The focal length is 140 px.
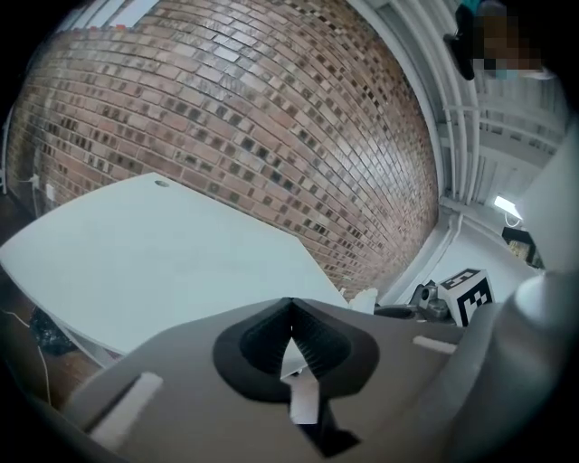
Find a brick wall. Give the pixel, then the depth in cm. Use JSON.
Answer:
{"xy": [270, 118], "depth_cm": 49.3}

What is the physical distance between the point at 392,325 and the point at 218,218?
0.507 metres

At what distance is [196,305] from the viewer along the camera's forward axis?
6.54 inches

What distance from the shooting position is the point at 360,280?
1.523m

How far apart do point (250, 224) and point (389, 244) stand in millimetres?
1609

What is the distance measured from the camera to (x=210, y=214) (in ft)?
1.417

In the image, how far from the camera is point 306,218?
802mm

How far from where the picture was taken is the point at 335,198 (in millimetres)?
811

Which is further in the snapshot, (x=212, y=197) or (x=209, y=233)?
(x=212, y=197)

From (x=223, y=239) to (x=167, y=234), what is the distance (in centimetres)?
14.8

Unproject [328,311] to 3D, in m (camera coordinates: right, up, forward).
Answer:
(0.029, -0.058, 0.087)

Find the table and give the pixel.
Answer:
(153, 258)

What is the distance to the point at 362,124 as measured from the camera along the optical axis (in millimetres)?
635

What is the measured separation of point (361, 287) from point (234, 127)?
6.753 feet

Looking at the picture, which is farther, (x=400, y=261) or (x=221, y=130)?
(x=400, y=261)

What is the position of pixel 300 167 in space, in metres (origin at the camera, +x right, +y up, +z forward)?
(0.061, 0.317, 0.648)

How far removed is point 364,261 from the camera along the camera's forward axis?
4.352ft

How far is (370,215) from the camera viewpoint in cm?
101.5

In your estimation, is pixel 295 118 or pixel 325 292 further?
pixel 295 118
